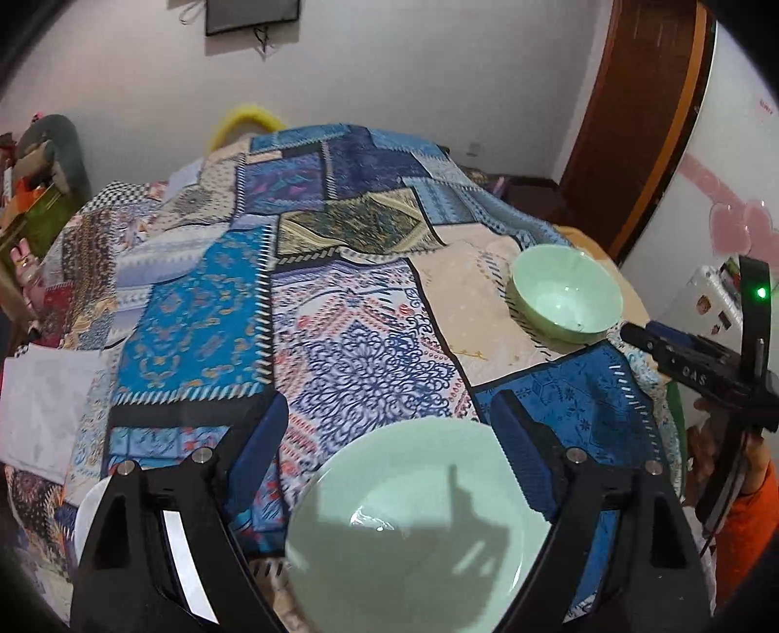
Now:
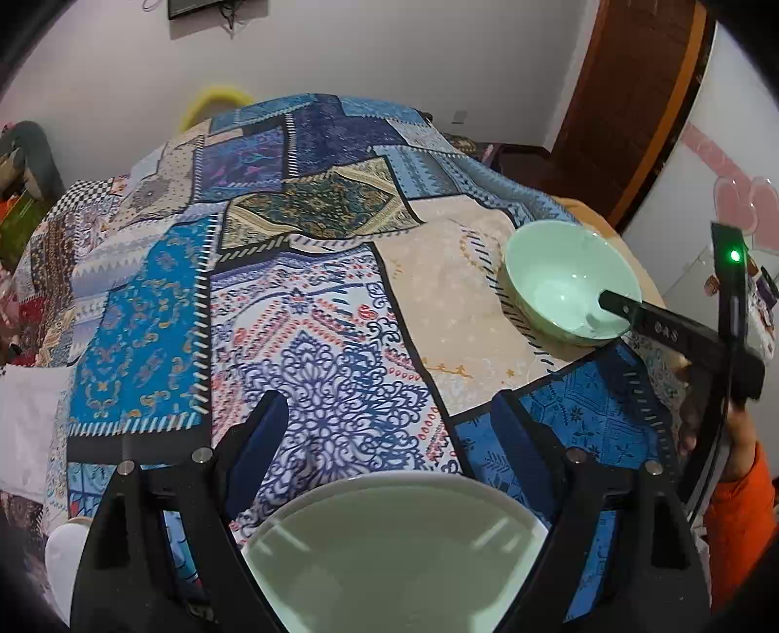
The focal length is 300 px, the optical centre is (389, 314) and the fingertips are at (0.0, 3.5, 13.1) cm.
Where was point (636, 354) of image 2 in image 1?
[620, 352]
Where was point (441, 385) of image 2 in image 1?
[464, 364]
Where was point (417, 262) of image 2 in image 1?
[443, 274]
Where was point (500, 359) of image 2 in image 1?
[508, 348]
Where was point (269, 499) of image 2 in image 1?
[329, 446]
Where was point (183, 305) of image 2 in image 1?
[245, 296]
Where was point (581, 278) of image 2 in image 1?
[573, 291]
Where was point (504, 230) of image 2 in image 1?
[512, 252]
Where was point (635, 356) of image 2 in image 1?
[620, 353]
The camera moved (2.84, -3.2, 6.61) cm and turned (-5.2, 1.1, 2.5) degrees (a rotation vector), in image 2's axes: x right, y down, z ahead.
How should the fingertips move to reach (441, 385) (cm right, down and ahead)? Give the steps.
In image 1: (464, 364)
Lens distortion: small
Corrected for the turn = (464, 364) rotated by (5.2, -1.1, -2.5) degrees = (459, 333)
Parallax in y = 333 - 385 = -52 px
Pixels from centre = 333 - 314 = 19 px
Depth = (focal length * move down - pixels from centre * move ahead) / parallax = (300 * (-3.2) - 19 * 6.61) / (-52) = (-960 - 125.59) / (-52) = -1085.59 / (-52) = 20.9 cm
Right of the camera = (x - centre x) * depth / focal length = (441 - 389) * 20.9 / 300 = 3.6 cm
Down from the camera = (y - centre y) * depth / focal length = (385 - 314) * 20.9 / 300 = 4.9 cm
From the fingertips = (right, down, depth) - fingertips = (3.6, 4.9, 20.9) - (0.0, 3.5, 13.1) = (3.6, 1.4, 7.8) cm
Would closing now pinch that exact spot? no
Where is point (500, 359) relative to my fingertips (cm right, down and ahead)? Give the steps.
In image 1: (508, 348)
Lens distortion: small
Corrected for the turn = (508, 348) rotated by (5.2, -1.1, -2.5) degrees = (502, 315)
Parallax in y = 315 - 359 = -44 px
Pixels from centre = 315 - 314 = 1 px
Depth = (focal length * move down - pixels from centre * move ahead) / parallax = (300 * (-3.2) - 1 * 6.61) / (-44) = (-960 - 6.61) / (-44) = -966.61 / (-44) = 22.0 cm
Right of the camera: about 8.6 cm
Down from the camera: about 3.5 cm
From the fingertips = (right, down, depth) - fingertips = (8.6, 3.5, 22.0) - (0.0, 3.5, 13.1) = (8.6, 0.0, 8.9) cm
Would closing now pinch that exact spot? no
